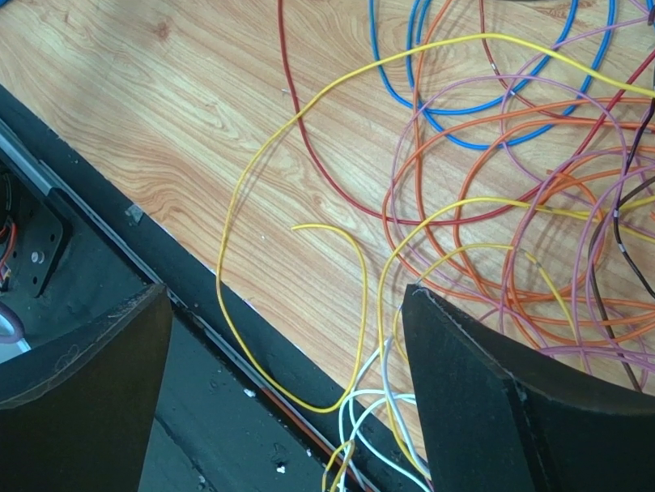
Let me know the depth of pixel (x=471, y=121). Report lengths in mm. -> 240 mm.
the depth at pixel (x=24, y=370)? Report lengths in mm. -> 83 mm.
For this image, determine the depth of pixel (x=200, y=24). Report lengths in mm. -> 344 mm.
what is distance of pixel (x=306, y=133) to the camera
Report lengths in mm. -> 294 mm.
